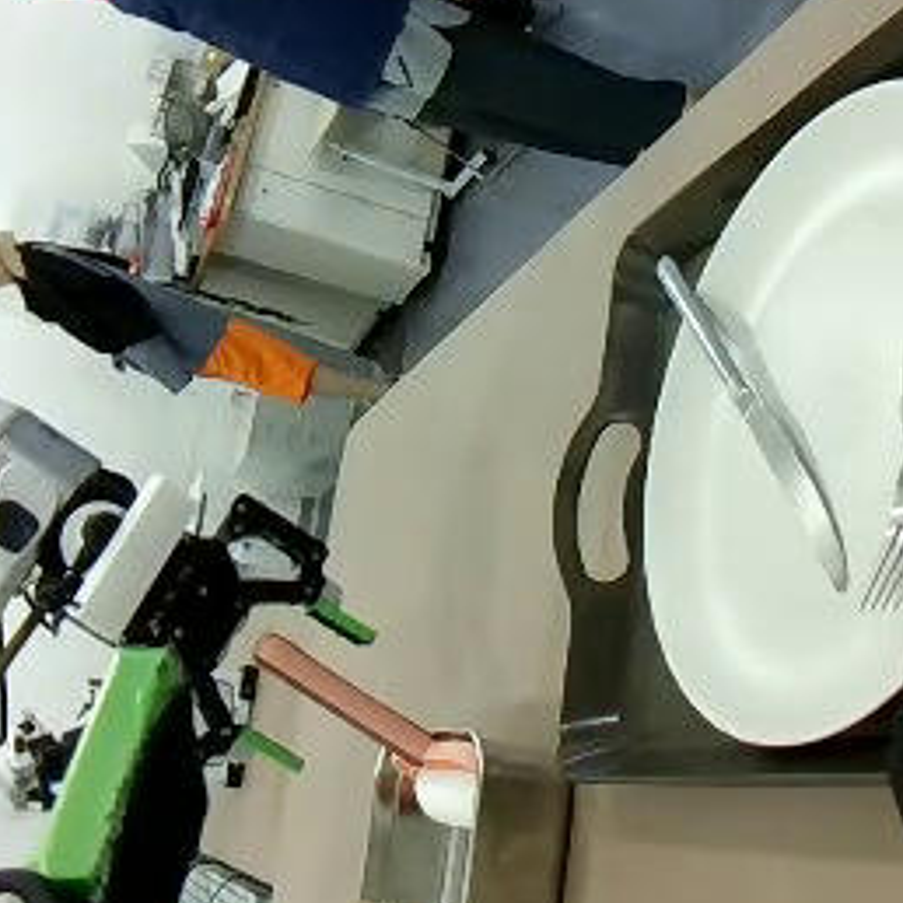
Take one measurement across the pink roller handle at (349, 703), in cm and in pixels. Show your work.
Actual span ≈ 10.5 cm
Opposite edges: (260, 644), (424, 752)
Apparent span = √((424 - 260)² + (752 - 644)²) = 196 px
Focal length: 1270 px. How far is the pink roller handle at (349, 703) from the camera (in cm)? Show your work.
Depth = focal length · actual span / apparent span = 1270 · 10.5 / 196 = 68.0 cm
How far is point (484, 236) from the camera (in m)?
4.12
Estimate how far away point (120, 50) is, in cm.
541.2
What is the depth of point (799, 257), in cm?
52.7
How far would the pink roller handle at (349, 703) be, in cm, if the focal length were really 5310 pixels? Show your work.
Depth = focal length · actual span / apparent span = 5310 · 10.5 / 196 = 284.5 cm
